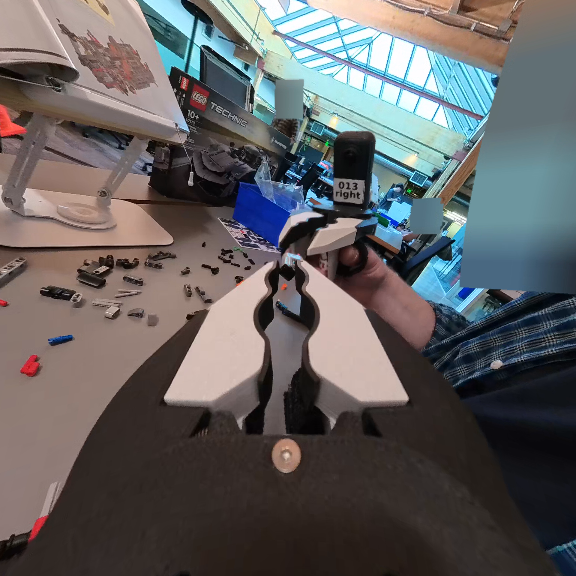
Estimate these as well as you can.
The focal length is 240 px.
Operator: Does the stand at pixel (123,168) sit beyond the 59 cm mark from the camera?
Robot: no
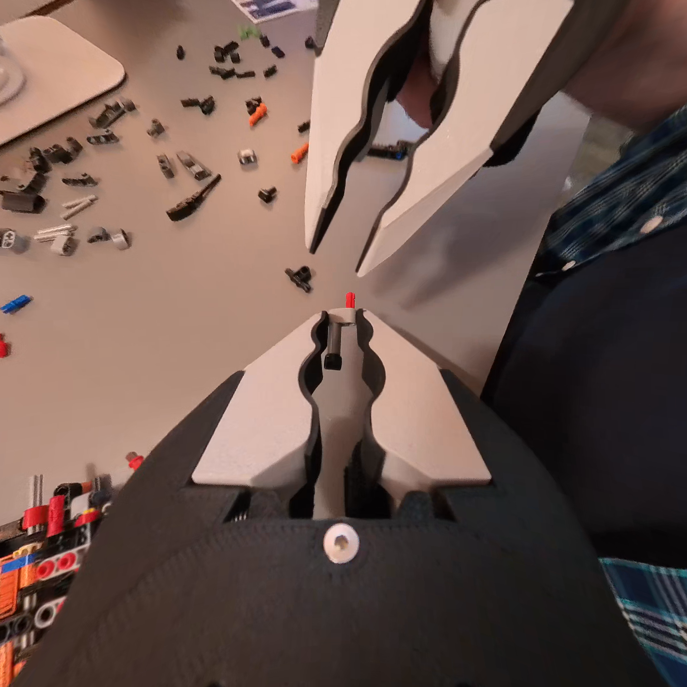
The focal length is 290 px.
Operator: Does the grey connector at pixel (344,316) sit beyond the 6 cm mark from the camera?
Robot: yes
